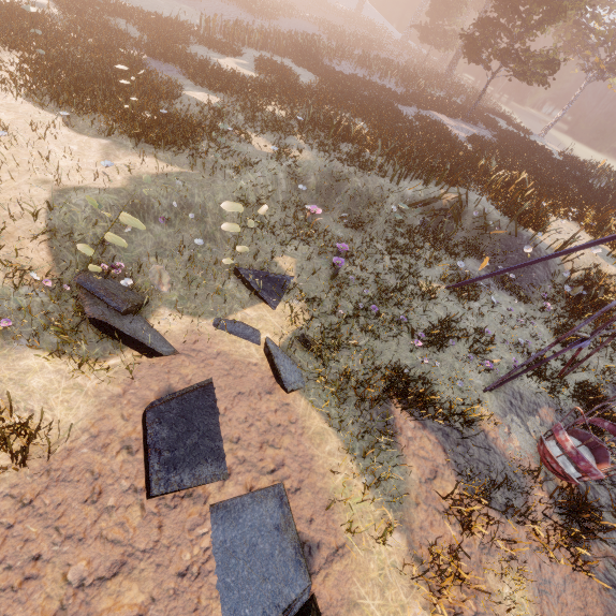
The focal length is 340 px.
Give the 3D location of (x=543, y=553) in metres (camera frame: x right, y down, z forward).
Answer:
(4.04, 4.23, 5.97)

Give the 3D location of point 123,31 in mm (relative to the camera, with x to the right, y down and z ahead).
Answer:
(-8832, -13200, 16405)

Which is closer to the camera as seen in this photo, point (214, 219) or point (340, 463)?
point (340, 463)

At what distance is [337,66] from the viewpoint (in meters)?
28.0

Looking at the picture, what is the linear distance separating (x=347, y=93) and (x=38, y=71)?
1546cm

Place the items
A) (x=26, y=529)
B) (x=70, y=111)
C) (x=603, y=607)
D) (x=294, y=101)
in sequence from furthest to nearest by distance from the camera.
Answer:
1. (x=294, y=101)
2. (x=70, y=111)
3. (x=603, y=607)
4. (x=26, y=529)

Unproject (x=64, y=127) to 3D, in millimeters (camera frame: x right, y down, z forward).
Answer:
(-6126, -4536, 8521)

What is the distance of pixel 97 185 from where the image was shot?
23.8 ft

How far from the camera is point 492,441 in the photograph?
7.09m

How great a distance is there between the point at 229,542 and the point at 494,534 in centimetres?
426

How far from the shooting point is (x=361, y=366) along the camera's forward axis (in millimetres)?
7321

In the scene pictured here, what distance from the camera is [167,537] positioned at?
167 inches

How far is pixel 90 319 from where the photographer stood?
557cm

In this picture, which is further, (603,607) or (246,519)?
(603,607)

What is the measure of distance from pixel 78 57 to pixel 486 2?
4101 cm

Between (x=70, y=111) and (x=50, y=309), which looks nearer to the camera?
(x=50, y=309)

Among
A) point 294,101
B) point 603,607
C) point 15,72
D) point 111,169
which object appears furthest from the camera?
point 294,101

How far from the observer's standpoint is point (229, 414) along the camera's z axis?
18.6 ft

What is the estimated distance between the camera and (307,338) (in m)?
7.16

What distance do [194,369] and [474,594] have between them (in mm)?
5469

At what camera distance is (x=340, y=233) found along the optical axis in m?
10.6

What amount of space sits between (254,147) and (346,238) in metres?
4.21

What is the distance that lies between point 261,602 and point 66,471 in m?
3.00
